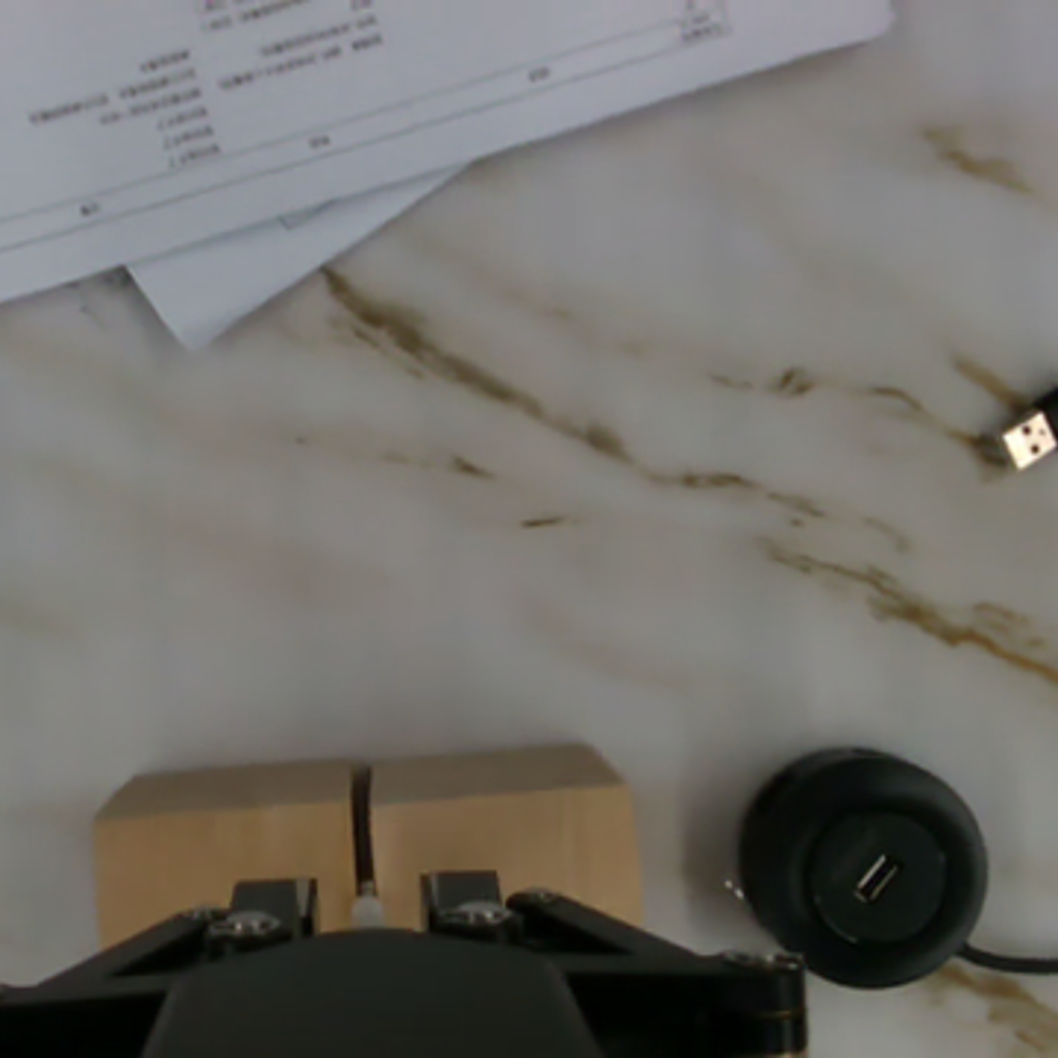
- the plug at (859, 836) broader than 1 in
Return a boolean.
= True
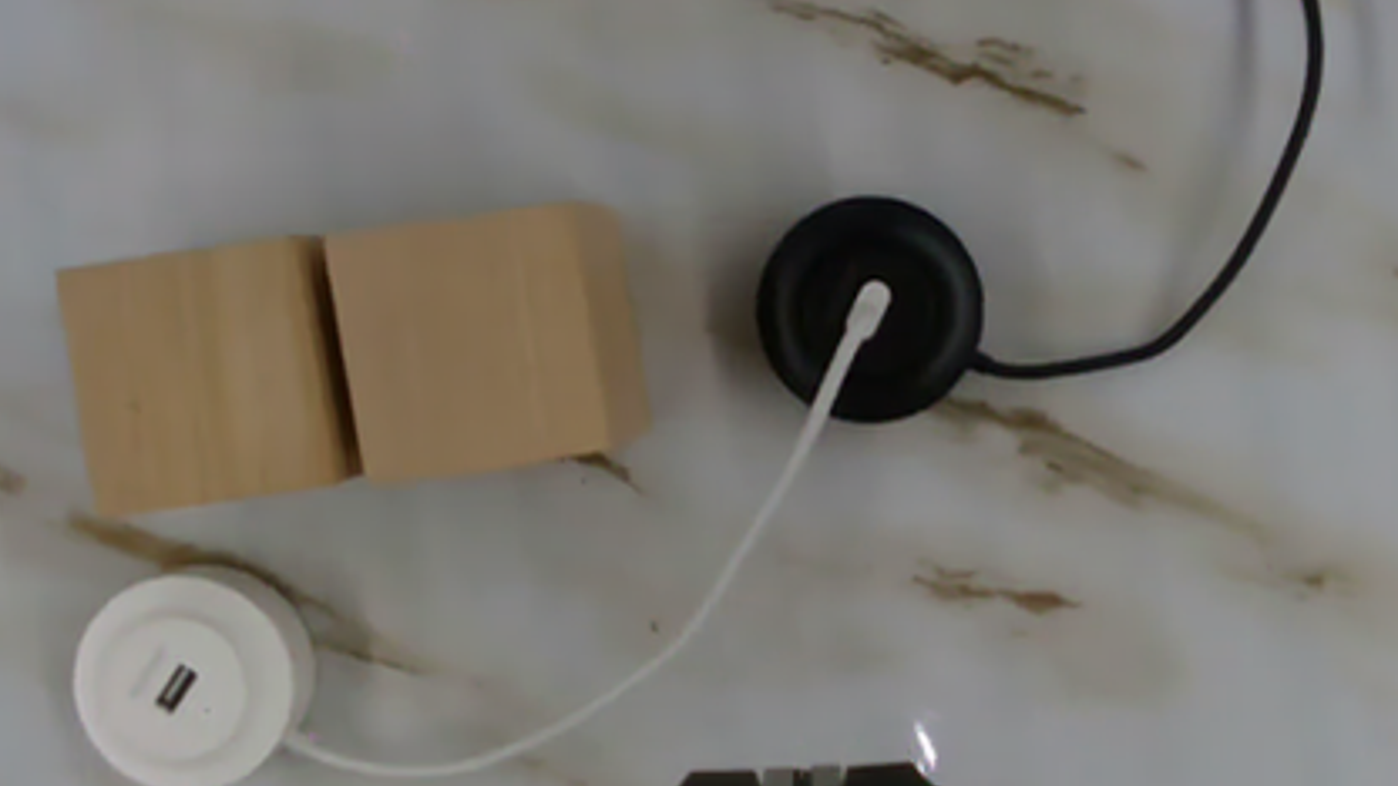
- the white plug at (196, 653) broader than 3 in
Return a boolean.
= False
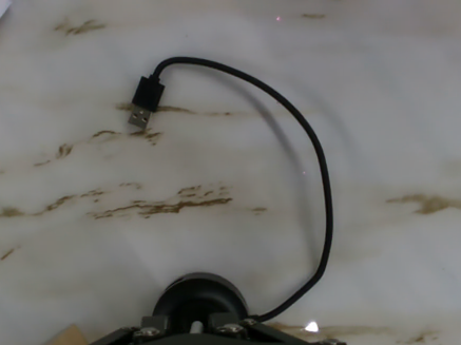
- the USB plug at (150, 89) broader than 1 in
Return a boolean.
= False
